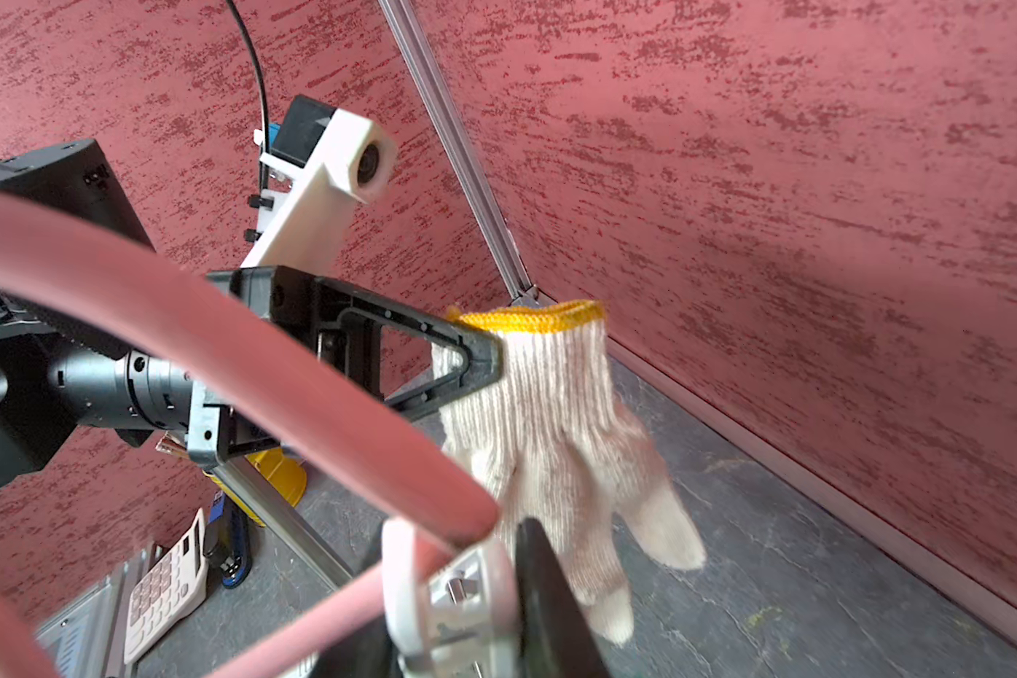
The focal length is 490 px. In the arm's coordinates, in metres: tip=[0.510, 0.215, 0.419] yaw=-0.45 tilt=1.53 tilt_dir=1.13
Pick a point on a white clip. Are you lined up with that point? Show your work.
White clip: pixel (453, 617)
Where the gripper would land, going straight down: (465, 551)
Offset right in the picture ≈ 0.003 m
Offset up in the picture ≈ -0.017 m
Picture right, in the arm's axes = (cos(yaw), sin(yaw)) = (cos(-0.45), sin(-0.45)) = (0.900, -0.435)
Picture up, in the arm's axes = (-sin(yaw), cos(yaw)) = (0.435, 0.900)
Move = offset right × picture right + offset up × picture up = 0.003 × (0.900, -0.435) + (-0.017) × (0.435, 0.900) = (-0.005, -0.017) m
Goal = tip + move = (0.510, 0.215) + (-0.005, -0.017) = (0.505, 0.198) m
Distance to move = √((-0.005)² + (-0.017)²) = 0.018 m
Lined up (within 0.02 m)? 0.018 < 0.02, so yes
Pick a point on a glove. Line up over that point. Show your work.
Glove: pixel (546, 437)
Where the gripper would land, going straight down: (465, 551)
Offset right in the picture ≈ 0.008 m
Offset up in the picture ≈ 0.079 m
Picture right, in the arm's axes = (cos(yaw), sin(yaw)) = (cos(-0.45), sin(-0.45)) = (0.900, -0.435)
Picture up, in the arm's axes = (-sin(yaw), cos(yaw)) = (0.435, 0.900)
Move = offset right × picture right + offset up × picture up = 0.008 × (0.900, -0.435) + 0.079 × (0.435, 0.900) = (0.042, 0.068) m
Goal = tip + move = (0.510, 0.215) + (0.042, 0.068) = (0.552, 0.283) m
Distance to move = √(0.042² + 0.068²) = 0.080 m
Lined up before moving (within 0.02 m)? 0.080 ≥ 0.02, so no
